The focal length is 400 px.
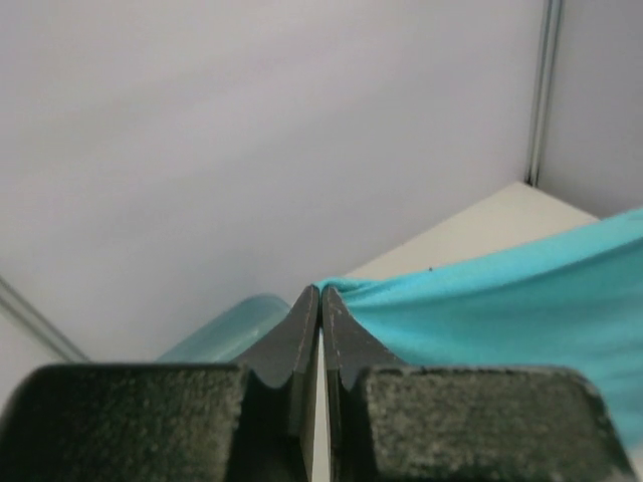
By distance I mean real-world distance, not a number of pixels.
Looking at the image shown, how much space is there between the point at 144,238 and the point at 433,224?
709 mm

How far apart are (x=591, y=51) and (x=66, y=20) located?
38.91 inches

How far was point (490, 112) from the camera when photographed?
0.93 m

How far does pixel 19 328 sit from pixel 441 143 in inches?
36.45

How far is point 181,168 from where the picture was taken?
67.8 cm

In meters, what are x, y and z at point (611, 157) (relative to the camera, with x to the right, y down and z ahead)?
(0.689, -0.226, 0.890)

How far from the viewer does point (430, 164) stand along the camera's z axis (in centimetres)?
92.6

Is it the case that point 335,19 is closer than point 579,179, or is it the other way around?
point 335,19

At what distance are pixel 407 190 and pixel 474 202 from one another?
0.835ft

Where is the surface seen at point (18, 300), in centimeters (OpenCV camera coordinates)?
(-51.1, 8.1, 66.4)

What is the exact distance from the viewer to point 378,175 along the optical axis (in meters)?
0.88

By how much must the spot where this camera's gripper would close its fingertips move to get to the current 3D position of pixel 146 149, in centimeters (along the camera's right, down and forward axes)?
(-28.0, -18.8, 48.7)

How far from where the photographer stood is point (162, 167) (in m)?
0.66

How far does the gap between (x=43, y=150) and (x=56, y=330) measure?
0.35m

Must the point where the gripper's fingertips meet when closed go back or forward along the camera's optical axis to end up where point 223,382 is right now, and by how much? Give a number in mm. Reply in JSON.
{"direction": "back", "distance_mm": 117}

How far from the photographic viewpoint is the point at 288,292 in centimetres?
94.1

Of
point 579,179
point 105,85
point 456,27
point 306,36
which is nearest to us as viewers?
point 105,85

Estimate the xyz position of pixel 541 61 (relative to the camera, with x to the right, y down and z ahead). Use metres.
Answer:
(0.533, -0.456, 0.904)

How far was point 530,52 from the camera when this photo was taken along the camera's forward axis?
880 millimetres

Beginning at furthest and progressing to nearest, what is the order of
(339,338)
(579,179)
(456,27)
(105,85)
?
(579,179), (456,27), (105,85), (339,338)

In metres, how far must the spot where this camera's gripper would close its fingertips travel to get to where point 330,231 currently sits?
0.75

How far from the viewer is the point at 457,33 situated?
30.34 inches

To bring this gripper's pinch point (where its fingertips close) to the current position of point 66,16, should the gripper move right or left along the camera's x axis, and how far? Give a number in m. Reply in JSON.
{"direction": "left", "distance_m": 0.328}

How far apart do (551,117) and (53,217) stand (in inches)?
44.61

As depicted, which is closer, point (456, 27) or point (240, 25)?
point (240, 25)

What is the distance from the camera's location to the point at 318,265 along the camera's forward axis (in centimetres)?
93.9

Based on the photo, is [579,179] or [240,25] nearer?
[240,25]
